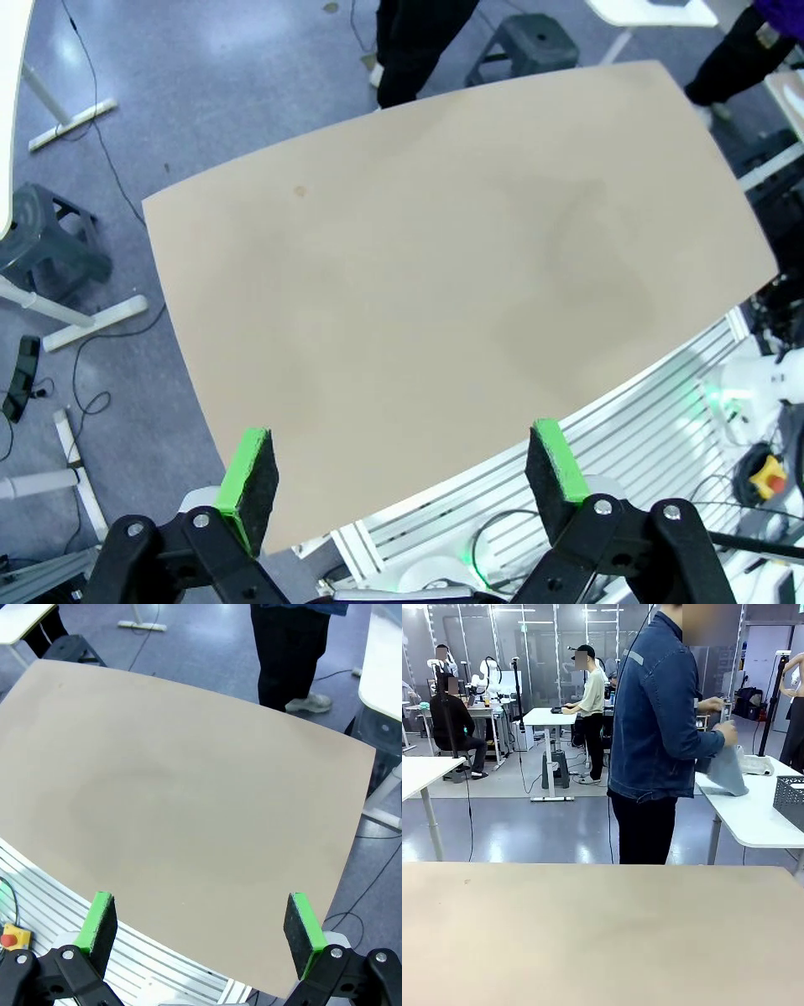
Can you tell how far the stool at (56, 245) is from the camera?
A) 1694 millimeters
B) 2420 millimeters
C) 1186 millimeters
C)
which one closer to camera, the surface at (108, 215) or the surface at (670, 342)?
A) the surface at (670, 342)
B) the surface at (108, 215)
A)
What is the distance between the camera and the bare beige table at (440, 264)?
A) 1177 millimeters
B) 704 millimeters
B)
